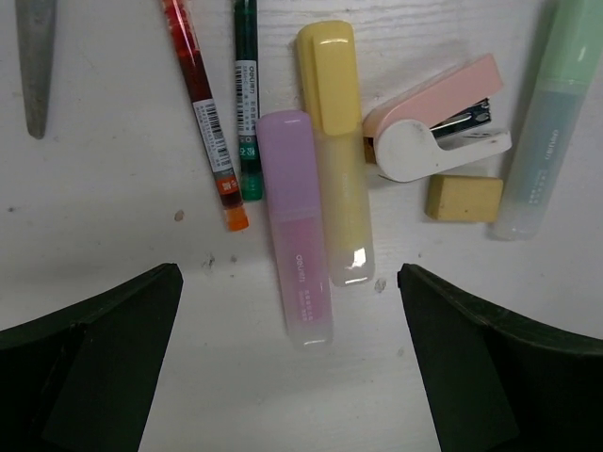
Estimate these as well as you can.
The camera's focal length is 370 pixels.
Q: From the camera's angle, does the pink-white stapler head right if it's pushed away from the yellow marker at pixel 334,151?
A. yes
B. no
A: A.
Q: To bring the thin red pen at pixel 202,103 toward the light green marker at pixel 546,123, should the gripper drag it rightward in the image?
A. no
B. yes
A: B.
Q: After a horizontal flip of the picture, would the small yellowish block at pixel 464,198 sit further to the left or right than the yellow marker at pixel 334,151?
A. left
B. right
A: A.
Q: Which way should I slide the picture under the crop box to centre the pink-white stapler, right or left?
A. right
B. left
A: B.
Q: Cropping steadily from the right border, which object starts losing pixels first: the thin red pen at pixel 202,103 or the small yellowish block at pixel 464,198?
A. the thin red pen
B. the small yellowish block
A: B.
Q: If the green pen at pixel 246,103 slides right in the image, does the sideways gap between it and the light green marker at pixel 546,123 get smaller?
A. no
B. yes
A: B.
